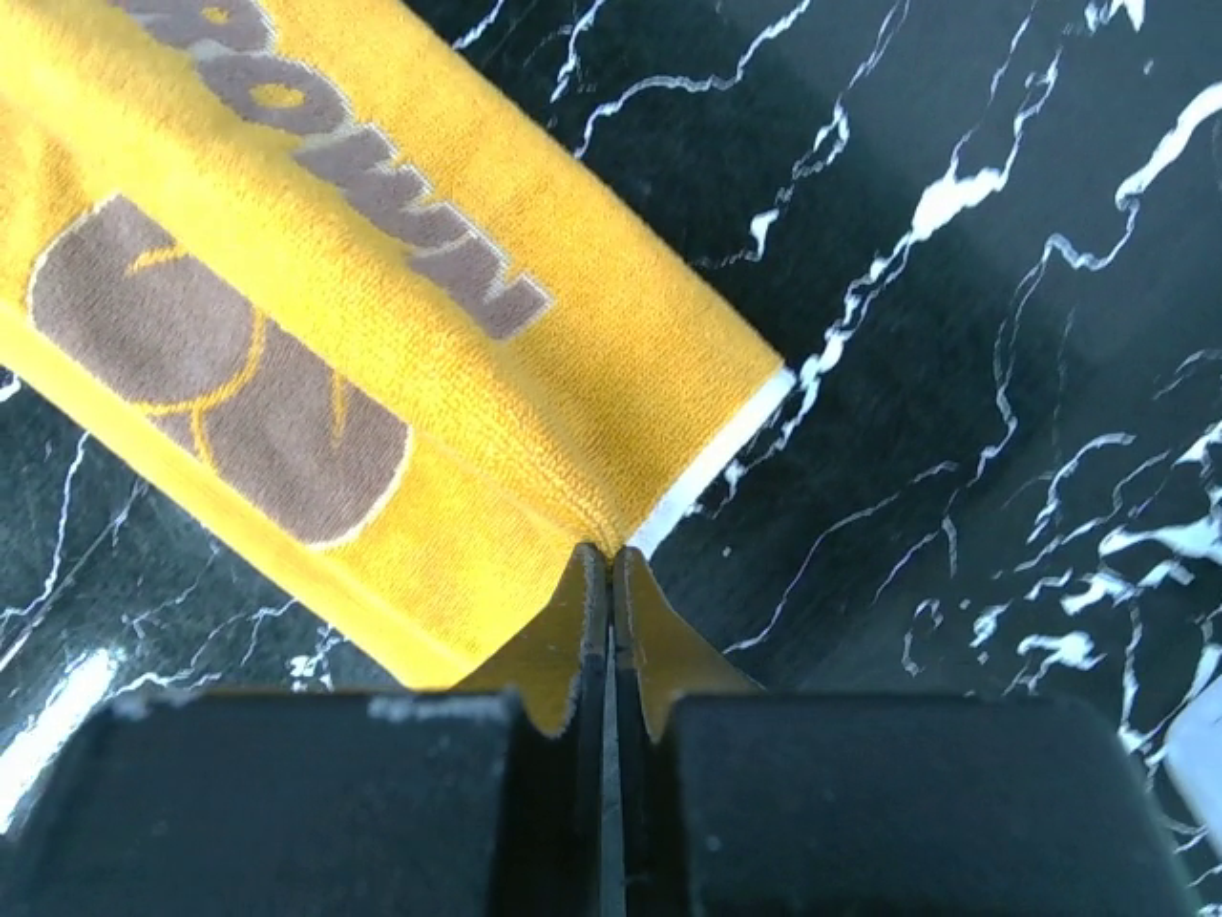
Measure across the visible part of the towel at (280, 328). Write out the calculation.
Actual span ≈ 15.4 cm
Endpoints: (148, 479), (491, 89)
Span in pixels = √((491 - 148)² + (479 - 89)²) = 519 px
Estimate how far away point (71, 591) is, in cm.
24.3
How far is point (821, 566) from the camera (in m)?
0.224
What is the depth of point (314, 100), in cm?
19.9
